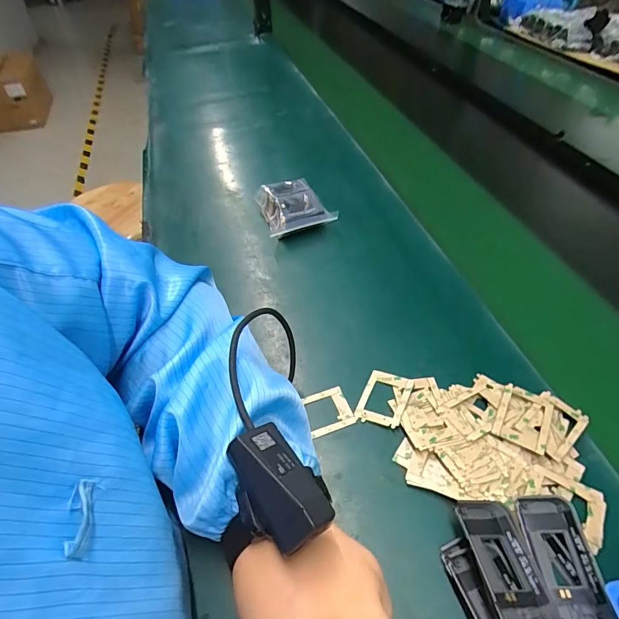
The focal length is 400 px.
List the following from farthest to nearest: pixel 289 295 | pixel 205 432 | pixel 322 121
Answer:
pixel 322 121
pixel 289 295
pixel 205 432

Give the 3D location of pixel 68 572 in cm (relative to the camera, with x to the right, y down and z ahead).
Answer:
(-10.8, 11.8, 18.0)

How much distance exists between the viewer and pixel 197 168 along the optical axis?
0.69m

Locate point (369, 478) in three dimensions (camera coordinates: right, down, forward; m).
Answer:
(0.048, 0.134, 0.316)

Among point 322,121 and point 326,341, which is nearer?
point 326,341

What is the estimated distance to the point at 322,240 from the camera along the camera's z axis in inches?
20.62

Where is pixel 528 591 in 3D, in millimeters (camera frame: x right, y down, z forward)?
(132, 170, 236)

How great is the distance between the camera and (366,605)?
201 mm

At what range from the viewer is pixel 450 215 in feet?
1.95

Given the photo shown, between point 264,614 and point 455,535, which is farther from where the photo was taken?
point 455,535

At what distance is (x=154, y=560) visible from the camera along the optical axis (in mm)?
210

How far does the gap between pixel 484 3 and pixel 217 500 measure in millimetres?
1342

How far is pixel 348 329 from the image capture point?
1.369ft

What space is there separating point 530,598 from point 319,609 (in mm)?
135

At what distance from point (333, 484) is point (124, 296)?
211 millimetres

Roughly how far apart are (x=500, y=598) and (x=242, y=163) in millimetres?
665

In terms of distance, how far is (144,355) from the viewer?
0.30 metres

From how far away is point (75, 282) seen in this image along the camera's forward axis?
25.5 centimetres

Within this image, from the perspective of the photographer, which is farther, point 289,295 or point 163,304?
point 289,295

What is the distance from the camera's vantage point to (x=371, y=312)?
0.43 metres

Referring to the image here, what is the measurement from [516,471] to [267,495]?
19.8cm

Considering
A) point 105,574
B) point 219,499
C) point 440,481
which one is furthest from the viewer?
point 440,481

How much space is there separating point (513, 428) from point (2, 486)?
332 millimetres
